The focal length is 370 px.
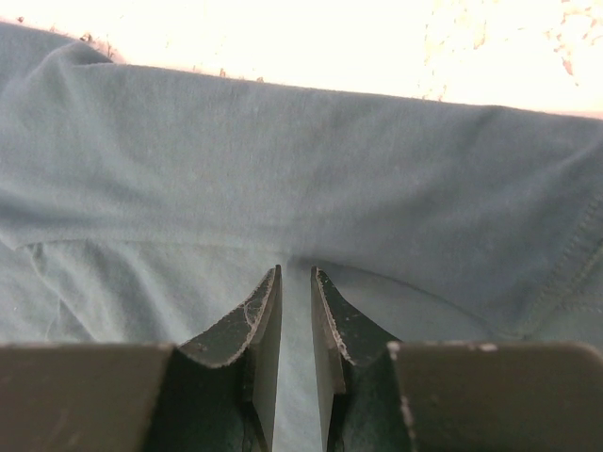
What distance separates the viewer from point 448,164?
13.9 centimetres

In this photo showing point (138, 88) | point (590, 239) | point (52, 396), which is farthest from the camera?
point (138, 88)

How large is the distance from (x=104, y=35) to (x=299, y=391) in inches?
7.42

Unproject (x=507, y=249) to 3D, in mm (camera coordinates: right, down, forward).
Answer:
(79, 8, 140)

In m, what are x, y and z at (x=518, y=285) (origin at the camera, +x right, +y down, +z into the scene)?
(0.084, 0.023, 0.141)

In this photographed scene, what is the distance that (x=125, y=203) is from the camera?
0.162m

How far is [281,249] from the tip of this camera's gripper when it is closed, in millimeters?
16

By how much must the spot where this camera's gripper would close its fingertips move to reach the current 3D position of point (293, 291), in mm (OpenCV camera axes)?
(-1, 8, 16)

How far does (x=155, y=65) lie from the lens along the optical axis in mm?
164

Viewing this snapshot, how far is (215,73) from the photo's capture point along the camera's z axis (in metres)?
0.159

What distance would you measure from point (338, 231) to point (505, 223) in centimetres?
6.3

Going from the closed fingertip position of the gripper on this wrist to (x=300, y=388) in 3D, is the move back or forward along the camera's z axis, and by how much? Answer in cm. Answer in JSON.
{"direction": "forward", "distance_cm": 2.5}

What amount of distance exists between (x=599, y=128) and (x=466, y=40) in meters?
0.055

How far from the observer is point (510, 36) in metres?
0.133

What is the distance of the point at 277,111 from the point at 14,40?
0.428 feet

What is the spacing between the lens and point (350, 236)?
150 millimetres

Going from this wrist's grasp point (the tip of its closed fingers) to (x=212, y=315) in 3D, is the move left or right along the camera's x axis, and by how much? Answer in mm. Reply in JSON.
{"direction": "left", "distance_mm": 38}

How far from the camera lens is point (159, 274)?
6.57 inches

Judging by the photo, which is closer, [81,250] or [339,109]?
[339,109]

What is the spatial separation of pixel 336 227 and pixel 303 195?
19 millimetres

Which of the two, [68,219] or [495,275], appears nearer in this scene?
[495,275]

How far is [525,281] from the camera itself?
0.140 m

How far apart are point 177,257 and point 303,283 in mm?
57

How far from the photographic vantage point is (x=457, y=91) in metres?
0.140

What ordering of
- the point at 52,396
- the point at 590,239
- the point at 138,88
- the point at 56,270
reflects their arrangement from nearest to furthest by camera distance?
1. the point at 52,396
2. the point at 590,239
3. the point at 138,88
4. the point at 56,270

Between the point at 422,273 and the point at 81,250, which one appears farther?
the point at 81,250

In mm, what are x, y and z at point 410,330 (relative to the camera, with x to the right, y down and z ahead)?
(47, 44, 156)
